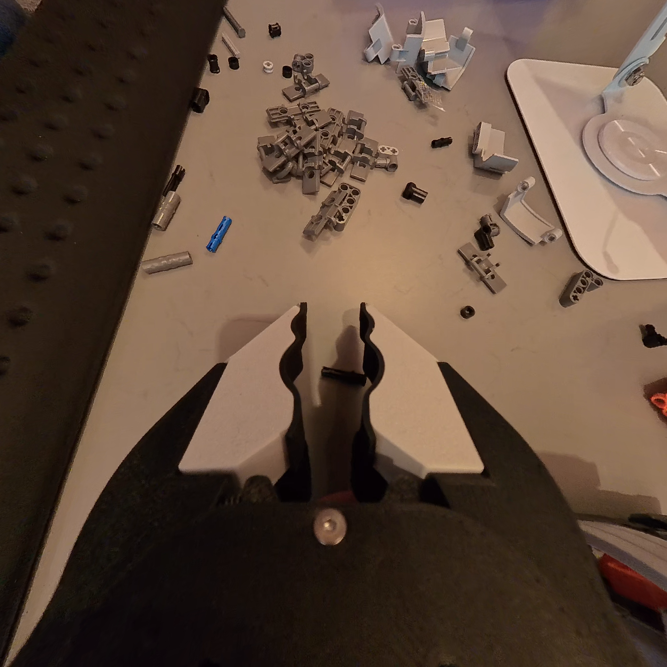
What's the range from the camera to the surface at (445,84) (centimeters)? 23.5 centimeters
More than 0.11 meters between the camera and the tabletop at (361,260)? yes
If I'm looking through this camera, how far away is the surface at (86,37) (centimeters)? 17.0 centimeters
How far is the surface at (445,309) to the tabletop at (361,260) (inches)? 2.4 inches
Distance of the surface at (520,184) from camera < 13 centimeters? no
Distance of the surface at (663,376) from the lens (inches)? 7.2 inches
